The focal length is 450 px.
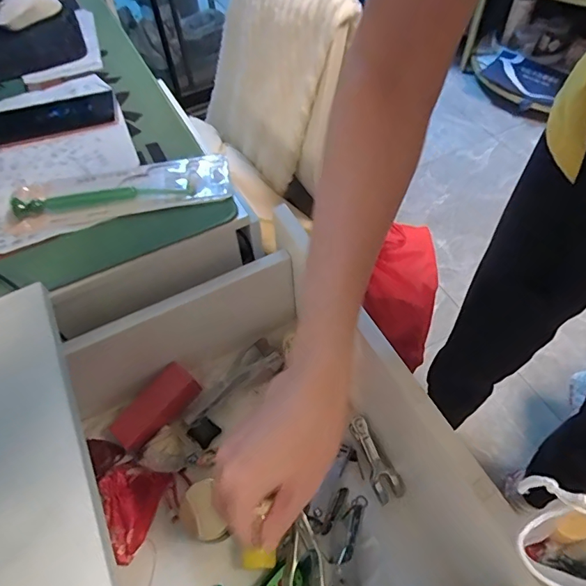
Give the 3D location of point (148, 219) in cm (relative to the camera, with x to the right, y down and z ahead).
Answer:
(-14.9, -7.6, 45.6)

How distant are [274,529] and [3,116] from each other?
606mm

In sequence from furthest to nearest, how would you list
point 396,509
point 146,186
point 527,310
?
point 527,310 → point 146,186 → point 396,509

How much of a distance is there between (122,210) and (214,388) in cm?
21.3

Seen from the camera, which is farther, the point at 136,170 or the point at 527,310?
the point at 527,310

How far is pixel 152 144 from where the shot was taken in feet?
1.761

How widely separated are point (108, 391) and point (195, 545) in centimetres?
18.0

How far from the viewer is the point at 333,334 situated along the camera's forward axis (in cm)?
27.9

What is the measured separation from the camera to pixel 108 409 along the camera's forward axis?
494 mm

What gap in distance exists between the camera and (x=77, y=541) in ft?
0.931

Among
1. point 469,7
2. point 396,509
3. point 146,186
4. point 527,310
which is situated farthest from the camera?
point 527,310

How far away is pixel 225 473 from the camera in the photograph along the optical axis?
273 millimetres

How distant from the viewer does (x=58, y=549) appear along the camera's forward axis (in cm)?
27.9

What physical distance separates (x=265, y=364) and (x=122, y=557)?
0.223m

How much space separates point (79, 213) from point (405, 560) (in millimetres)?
462

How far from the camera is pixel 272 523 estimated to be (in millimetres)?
289

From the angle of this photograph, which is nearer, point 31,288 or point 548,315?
point 31,288

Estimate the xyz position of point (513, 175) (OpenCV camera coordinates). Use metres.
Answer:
(0.773, -0.412, 1.586)

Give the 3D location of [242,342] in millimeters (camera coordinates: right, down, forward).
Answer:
(-60, 59, 531)

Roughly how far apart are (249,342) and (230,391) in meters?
0.068

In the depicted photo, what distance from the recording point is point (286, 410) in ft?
0.903

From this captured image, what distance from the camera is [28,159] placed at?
52.8cm

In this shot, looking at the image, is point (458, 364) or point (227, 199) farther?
point (458, 364)
